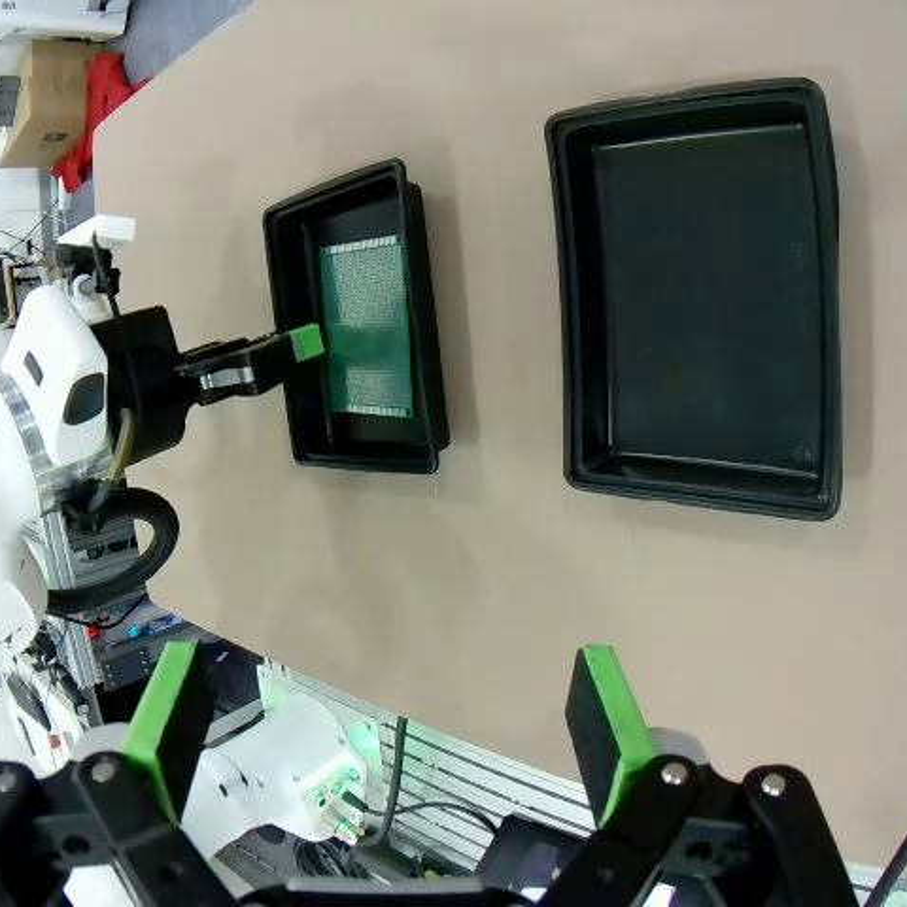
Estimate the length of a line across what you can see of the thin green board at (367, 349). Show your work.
Physical size ≈ 12.0 cm
Edge pixels: (361, 240), (372, 413)
Apparent size = √((372 - 361)² + (413 - 240)²) = 173 px
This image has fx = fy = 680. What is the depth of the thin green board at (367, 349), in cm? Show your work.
Distance = focal length × physical size / apparent size = 680 × 12.0 / 173 = 47.2 cm
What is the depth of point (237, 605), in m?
0.655
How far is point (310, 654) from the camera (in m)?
0.585
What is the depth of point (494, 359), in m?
0.390
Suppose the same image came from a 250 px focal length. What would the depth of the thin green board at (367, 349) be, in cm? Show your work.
Distance = focal length × physical size / apparent size = 250 × 12.0 / 173 = 17.3 cm
